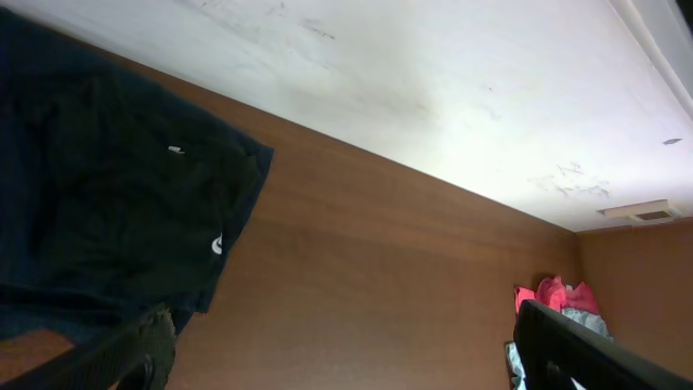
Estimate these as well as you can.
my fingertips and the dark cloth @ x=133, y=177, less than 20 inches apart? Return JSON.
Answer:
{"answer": true}
